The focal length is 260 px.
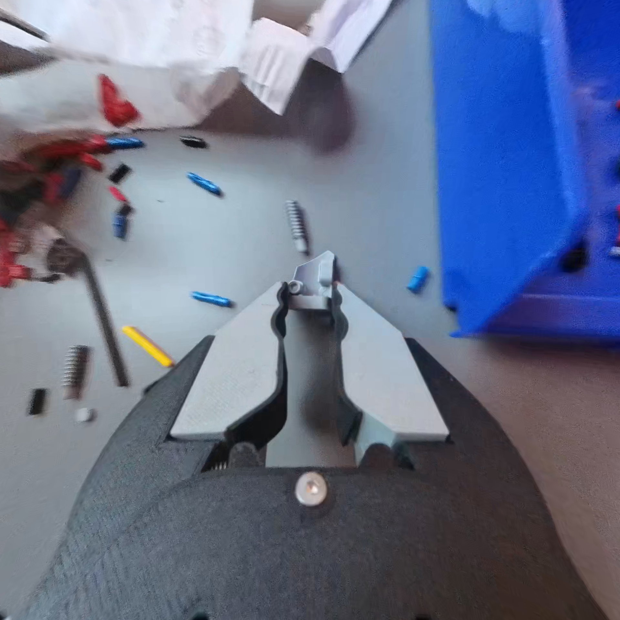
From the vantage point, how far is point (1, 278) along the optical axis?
0.178 meters

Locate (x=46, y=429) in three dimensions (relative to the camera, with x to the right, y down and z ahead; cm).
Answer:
(-16.3, 7.4, 16.1)

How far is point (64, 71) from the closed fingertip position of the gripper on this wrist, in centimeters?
26.4

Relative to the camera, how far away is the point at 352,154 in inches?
6.64

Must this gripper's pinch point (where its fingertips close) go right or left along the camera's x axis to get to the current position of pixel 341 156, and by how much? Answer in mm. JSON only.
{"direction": "right", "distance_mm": 21}

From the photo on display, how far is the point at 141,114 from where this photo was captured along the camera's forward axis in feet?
0.625

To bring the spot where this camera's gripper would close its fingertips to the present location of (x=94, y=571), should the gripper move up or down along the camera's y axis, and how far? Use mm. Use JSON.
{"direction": "down", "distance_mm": 54}

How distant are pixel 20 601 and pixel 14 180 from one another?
0.271 m

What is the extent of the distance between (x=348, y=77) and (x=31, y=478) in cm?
32.7

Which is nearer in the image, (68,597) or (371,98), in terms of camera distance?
(68,597)

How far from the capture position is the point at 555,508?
124 millimetres

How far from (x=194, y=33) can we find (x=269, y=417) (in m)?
0.197

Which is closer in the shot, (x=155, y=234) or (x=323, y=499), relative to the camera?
(x=323, y=499)

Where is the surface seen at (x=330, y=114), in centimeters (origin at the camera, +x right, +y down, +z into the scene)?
(1.4, -13.2, 17.5)

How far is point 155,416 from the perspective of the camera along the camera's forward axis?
0.219 feet

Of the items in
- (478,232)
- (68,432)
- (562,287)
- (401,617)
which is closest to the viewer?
(401,617)

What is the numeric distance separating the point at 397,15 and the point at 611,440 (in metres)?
0.289

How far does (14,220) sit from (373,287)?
258 millimetres

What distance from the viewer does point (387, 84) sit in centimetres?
17.4

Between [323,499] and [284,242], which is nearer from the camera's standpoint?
[323,499]

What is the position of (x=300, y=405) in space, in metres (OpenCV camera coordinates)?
(-0.006, 0.054, 0.147)

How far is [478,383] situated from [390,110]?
0.580 feet

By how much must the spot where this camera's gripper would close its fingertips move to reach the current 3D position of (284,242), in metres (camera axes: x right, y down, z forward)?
(-0.016, -0.029, 0.011)

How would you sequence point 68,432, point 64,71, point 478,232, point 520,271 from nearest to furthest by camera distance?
point 520,271, point 478,232, point 68,432, point 64,71

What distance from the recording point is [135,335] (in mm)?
159

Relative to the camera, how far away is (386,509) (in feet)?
0.155

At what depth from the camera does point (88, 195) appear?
185 mm
